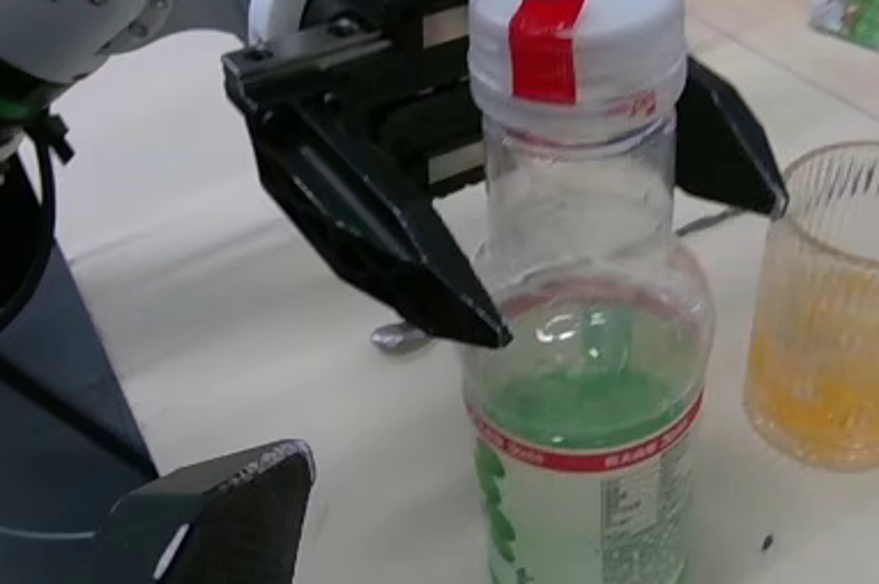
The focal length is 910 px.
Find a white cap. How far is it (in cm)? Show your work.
Pixel: (576, 35)
Endpoints: (471, 42), (684, 33)
Apparent size = √((684 − 471)² + (42 − 33)²) = 213 px
Physical size ≈ 3.7 cm
Depth = focal length × physical size ÷ apparent size = 910 × 3.7 ÷ 213 = 15.8 cm
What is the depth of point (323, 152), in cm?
18.9
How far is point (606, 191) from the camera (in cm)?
17.5
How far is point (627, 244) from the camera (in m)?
0.187
